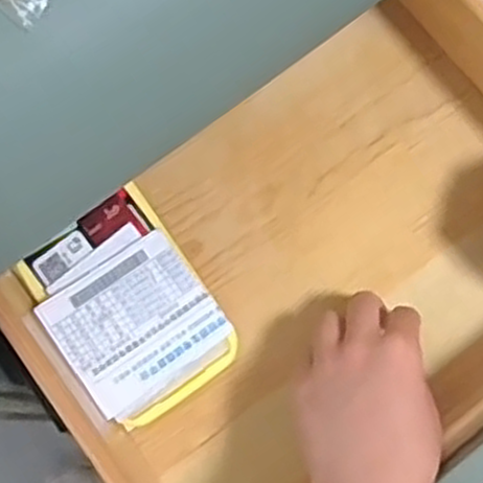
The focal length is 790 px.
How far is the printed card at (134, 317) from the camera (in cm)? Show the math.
Edge pixels: (101, 263), (187, 392)
Actual size ≈ 9.0 cm
Size in pixels = √((187 − 101)² + (392 − 263)²) = 155 px
Distance = focal length × actual size / size in pixels = 790 × 9.0 / 155 = 45.9 cm
